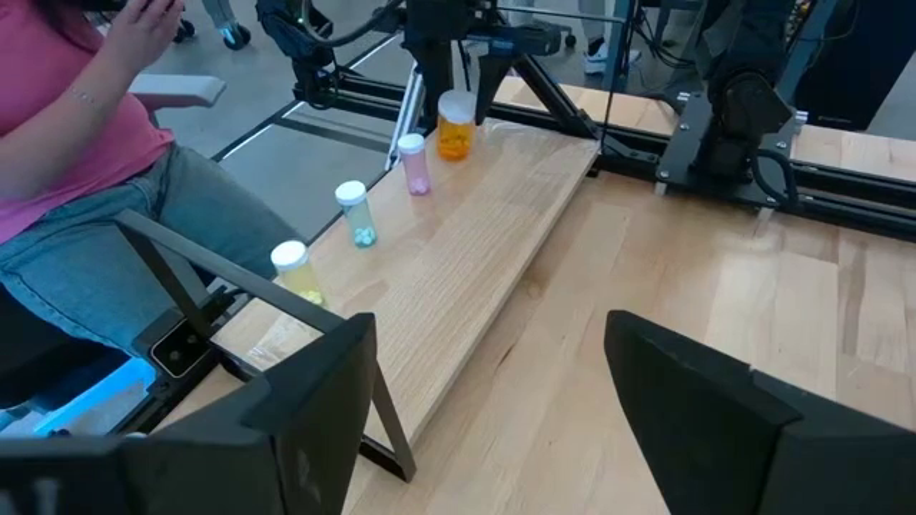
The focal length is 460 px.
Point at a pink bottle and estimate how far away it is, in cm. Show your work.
Position in the image: (411, 143)
Endpoints: (410, 133), (418, 194)
Size in pixels = √((418 - 410)² + (194 - 133)²) = 62 px
True size ≈ 6.6 cm
Distance = focal length · true size / size in pixels = 460 · 6.6 / 62 = 49.0 cm
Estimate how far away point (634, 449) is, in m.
0.337
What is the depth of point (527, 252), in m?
0.424
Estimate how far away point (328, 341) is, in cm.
8.6
